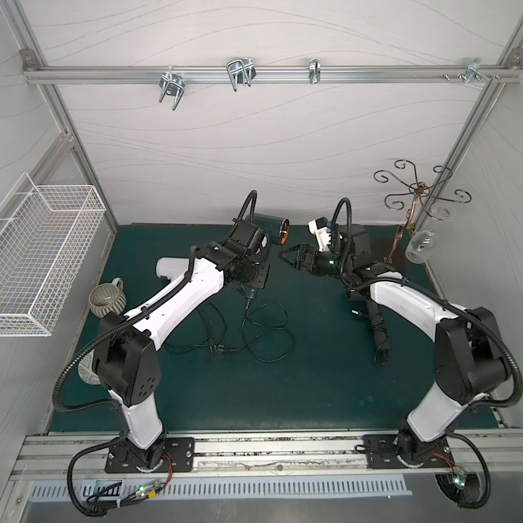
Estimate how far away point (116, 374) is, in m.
0.482
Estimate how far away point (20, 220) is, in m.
0.729
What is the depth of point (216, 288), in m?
0.588
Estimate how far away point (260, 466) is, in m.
0.741
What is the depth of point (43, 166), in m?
0.832
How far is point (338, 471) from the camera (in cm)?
73.6
